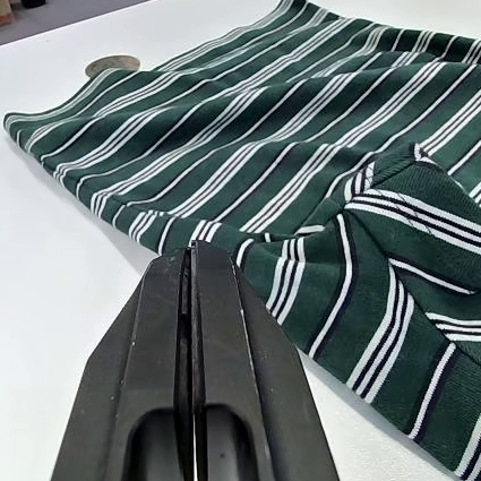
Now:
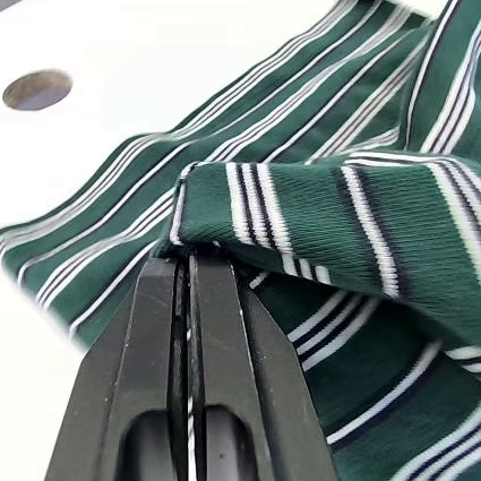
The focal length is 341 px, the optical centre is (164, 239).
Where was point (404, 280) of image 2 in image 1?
moved
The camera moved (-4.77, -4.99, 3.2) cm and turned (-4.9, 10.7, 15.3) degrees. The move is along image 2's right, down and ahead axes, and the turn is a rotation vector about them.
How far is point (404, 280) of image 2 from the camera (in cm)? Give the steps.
In image 1: it moved, so can't triangulate
Estimated depth ≈ 8.1 cm
